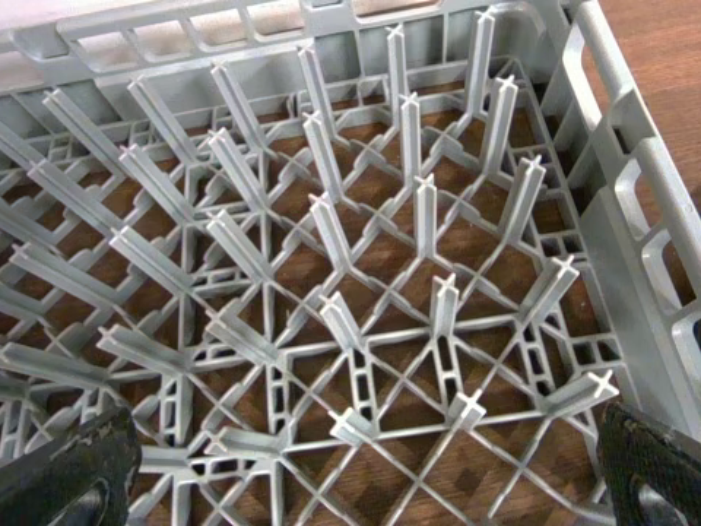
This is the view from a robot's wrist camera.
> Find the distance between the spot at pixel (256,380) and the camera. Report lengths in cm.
28.9
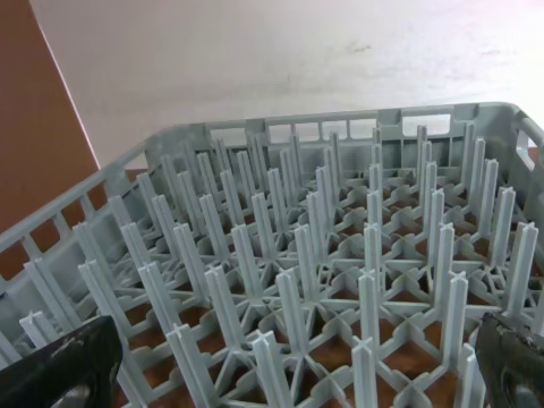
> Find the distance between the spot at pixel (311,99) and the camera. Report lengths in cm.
59.3
